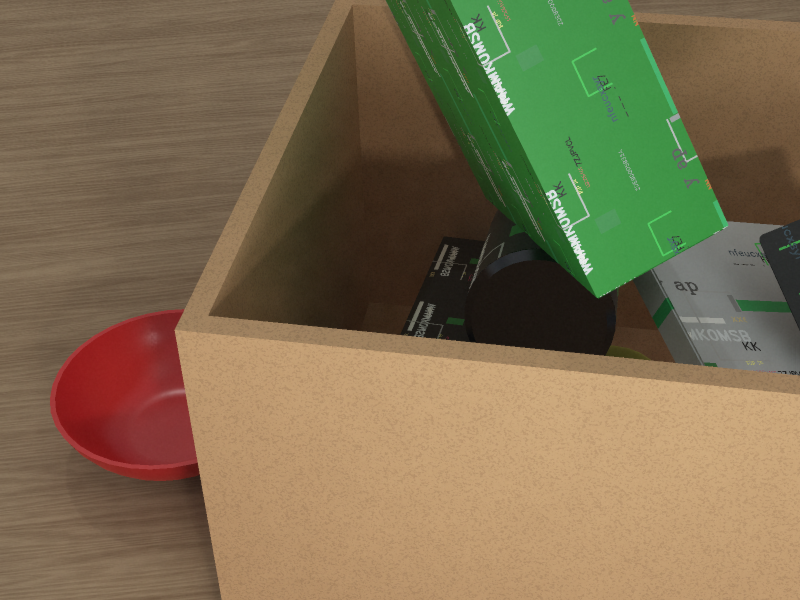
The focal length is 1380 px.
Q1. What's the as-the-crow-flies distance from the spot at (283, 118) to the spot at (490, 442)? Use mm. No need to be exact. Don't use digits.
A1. two hundred thirteen millimetres

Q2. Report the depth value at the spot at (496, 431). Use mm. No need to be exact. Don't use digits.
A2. five hundred sixty-four millimetres

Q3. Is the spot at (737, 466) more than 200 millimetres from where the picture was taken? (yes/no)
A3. yes

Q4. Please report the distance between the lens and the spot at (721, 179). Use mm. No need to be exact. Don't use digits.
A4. eight hundred six millimetres

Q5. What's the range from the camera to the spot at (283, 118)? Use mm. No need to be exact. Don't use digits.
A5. six hundred eighty-seven millimetres

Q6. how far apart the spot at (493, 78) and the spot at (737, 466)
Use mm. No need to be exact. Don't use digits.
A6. one hundred eighty-two millimetres

